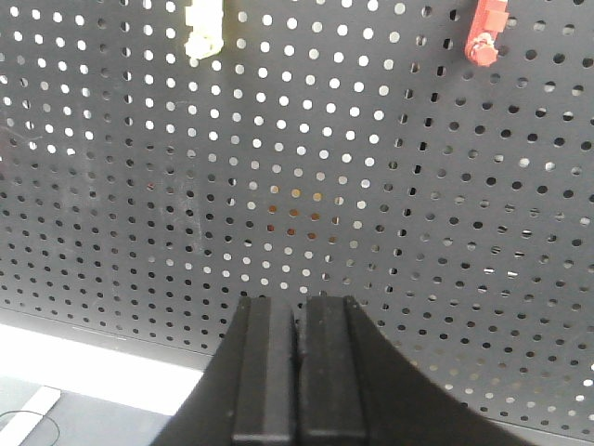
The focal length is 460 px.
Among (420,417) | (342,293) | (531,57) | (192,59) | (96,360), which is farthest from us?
(96,360)

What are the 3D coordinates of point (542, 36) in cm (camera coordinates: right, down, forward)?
(14.3, -10.0, 26.7)

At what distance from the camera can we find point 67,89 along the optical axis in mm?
341

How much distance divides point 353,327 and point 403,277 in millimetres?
261

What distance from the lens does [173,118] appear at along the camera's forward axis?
33.3 centimetres

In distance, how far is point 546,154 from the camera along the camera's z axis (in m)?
0.294

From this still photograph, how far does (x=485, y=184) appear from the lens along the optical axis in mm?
307

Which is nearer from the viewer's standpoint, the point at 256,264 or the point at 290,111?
the point at 290,111

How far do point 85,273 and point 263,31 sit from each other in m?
0.259

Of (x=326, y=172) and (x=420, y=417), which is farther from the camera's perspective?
(x=326, y=172)

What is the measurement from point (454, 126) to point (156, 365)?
0.328 m

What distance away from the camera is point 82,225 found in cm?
38.5

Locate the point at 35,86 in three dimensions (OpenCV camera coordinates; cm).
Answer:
(-19.4, -9.1, 34.5)

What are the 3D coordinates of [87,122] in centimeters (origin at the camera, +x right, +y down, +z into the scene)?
(-15.7, -6.5, 34.7)

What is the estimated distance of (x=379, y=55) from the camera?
0.946 feet

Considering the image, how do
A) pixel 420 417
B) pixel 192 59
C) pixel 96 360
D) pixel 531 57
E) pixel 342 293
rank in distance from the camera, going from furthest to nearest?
pixel 96 360 > pixel 342 293 > pixel 192 59 > pixel 531 57 > pixel 420 417

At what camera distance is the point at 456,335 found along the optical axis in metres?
0.358

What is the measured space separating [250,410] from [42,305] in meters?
0.423

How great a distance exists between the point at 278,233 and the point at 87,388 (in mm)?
228

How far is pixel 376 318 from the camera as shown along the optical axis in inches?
14.25

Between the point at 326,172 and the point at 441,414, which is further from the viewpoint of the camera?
the point at 326,172

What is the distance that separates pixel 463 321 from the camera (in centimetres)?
35.2

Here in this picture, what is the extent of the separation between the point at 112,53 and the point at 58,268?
0.199 metres
